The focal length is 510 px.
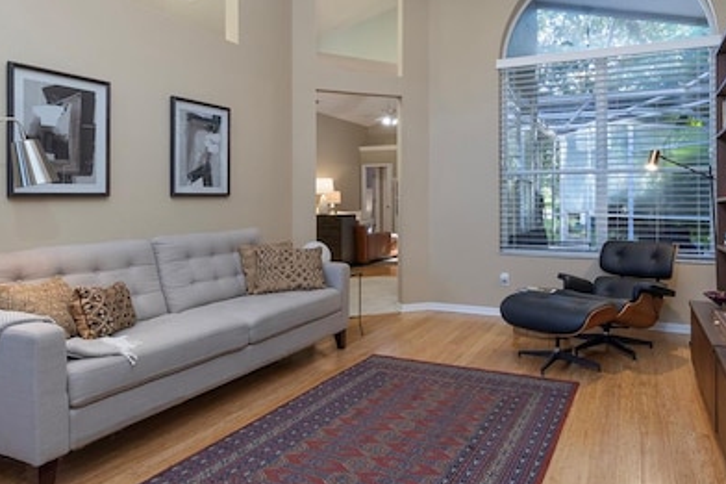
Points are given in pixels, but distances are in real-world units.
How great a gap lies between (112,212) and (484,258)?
3153mm

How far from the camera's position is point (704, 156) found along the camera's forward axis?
3889 mm

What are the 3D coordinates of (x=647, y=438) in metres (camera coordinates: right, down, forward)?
(1.34, 0.92, 2.32)

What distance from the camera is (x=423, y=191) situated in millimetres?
5046

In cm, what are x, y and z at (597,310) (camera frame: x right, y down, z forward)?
(148, 43, 307)

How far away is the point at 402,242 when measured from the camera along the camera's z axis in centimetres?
506

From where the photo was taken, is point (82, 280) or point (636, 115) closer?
point (82, 280)

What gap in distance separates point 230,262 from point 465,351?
1.81m

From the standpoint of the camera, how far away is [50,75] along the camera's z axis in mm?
2865

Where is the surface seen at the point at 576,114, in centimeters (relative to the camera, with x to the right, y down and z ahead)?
(200, -119, 443)

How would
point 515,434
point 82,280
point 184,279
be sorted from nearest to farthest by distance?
1. point 515,434
2. point 82,280
3. point 184,279

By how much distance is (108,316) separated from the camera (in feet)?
8.89

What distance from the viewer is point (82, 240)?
313cm

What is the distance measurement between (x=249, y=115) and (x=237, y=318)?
1853 mm

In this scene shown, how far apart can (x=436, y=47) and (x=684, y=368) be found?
11.8 ft

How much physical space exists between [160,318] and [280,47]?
2515 mm

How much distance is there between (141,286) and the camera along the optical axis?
3139mm

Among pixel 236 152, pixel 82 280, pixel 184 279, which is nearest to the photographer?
pixel 82 280

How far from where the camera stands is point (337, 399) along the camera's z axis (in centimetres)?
295

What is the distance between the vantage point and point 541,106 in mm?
4573

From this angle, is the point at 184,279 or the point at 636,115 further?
the point at 636,115

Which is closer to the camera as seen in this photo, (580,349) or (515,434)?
(515,434)

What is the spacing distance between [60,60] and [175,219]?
3.88 feet
